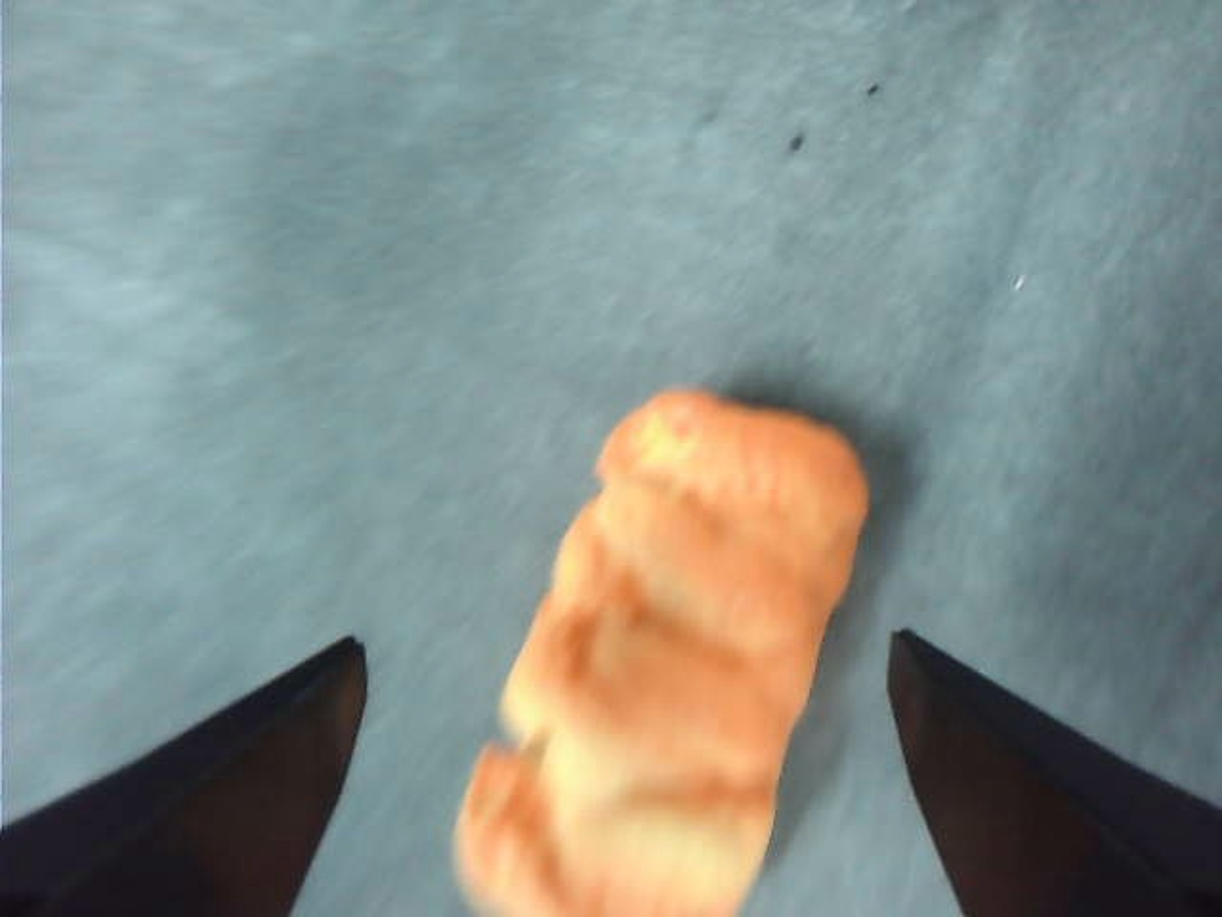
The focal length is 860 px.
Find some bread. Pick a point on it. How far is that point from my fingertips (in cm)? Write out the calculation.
Where the fingertips would meet: pixel (633, 662), depth ≈ 12.3 cm
Bread: pixel (667, 640), depth ≈ 16.0 cm
Ahead = object depth - fingertip depth = 16.0 - 12.3 = 3.7 cm
Right of the fingertips ≈ 0.7 cm
Down from the fingertips ≈ 0.5 cm
Straight-line distance = √(ahead² + right² + down²) = √(3.7² + 0.7² + 0.5²) = 3.8 cm
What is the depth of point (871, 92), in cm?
21.2
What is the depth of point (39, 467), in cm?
24.7
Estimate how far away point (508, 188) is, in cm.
23.1
